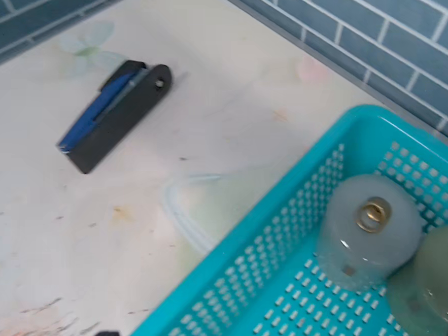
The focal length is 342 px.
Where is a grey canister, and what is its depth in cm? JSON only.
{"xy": [368, 231], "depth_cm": 28.7}
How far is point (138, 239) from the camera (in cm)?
36.6
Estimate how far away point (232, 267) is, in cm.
26.9
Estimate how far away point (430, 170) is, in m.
0.333
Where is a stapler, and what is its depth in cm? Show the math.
Position in the image: (116, 114)
Opposite edges: (67, 157), (158, 64)
Span in pixels = √((158 - 67)² + (157 - 64)²) = 130 px
Actual span ≈ 14.8 cm
Depth = focal length × actual span / span in pixels = 342 × 14.8 / 130 = 38.9 cm
